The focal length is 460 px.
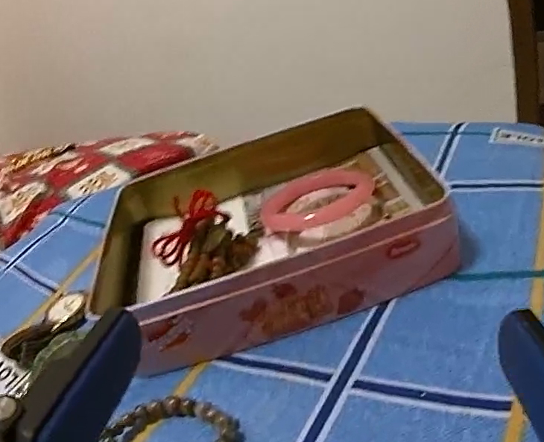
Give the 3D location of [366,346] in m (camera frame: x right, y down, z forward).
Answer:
(0.045, 0.062, 0.216)

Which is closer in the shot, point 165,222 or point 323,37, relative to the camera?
point 165,222

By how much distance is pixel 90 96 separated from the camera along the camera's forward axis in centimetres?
184.6

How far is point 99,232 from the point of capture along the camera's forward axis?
1.258 ft

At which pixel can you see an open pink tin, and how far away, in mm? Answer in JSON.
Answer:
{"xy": [298, 304], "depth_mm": 229}

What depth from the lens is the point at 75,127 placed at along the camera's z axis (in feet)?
6.57

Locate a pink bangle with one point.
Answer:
[320,200]

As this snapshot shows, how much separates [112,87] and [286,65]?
31.31 inches

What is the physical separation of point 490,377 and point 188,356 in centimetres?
15.2

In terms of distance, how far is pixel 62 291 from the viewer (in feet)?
1.09

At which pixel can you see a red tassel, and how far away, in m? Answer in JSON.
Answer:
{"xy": [200, 217], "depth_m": 0.289}

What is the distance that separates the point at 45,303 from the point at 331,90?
124.2 centimetres

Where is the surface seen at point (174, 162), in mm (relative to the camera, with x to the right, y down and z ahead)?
(-136, -78, 617)

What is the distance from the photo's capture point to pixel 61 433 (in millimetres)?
74

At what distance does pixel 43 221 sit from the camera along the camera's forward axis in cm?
42.7

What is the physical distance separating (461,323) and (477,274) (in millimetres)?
34

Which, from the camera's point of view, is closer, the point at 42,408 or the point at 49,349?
the point at 42,408

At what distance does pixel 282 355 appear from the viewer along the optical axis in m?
0.23

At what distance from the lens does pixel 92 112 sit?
189.9 centimetres

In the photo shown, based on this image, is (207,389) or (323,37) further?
(323,37)
